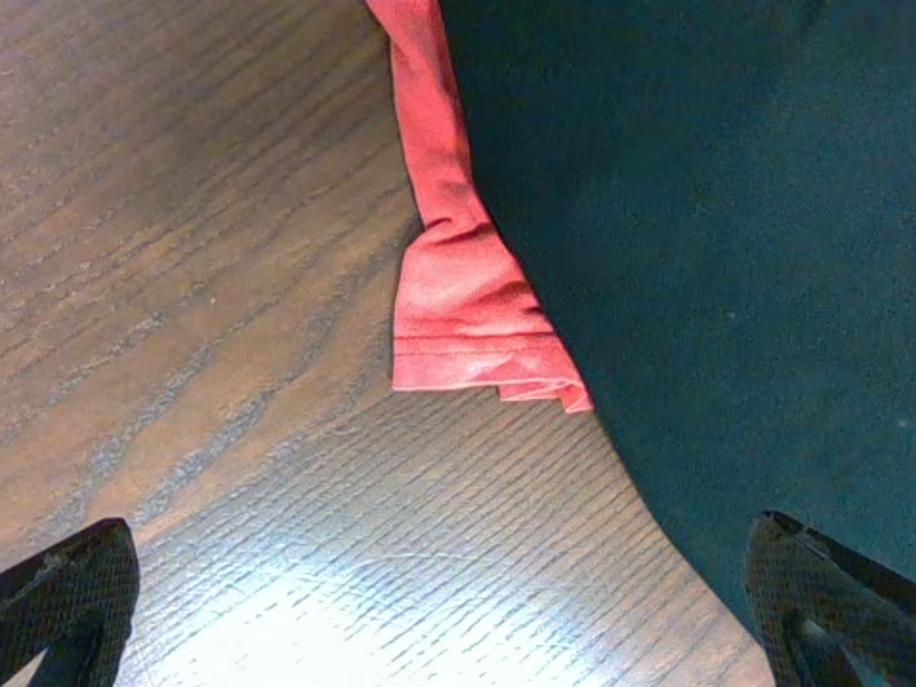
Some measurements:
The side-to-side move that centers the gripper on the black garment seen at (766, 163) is 128 mm right.
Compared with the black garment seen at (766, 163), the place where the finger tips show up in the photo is lower.
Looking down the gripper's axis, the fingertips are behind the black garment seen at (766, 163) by 176 mm.
